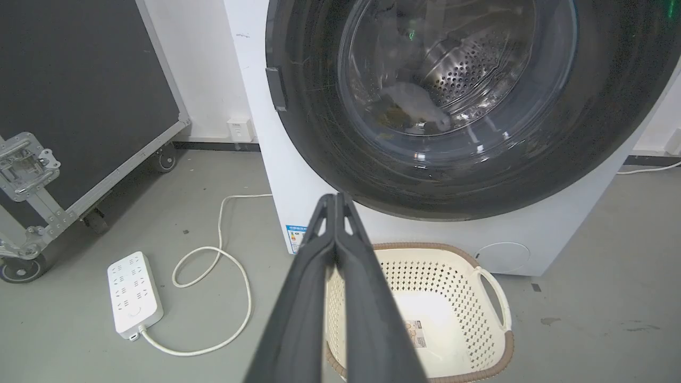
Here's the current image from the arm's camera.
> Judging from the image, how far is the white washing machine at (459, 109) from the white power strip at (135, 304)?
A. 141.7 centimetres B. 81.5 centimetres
B
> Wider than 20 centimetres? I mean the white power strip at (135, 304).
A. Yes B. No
B
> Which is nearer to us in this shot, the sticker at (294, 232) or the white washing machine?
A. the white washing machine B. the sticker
A
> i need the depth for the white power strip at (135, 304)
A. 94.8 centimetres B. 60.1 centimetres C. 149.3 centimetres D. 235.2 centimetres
B
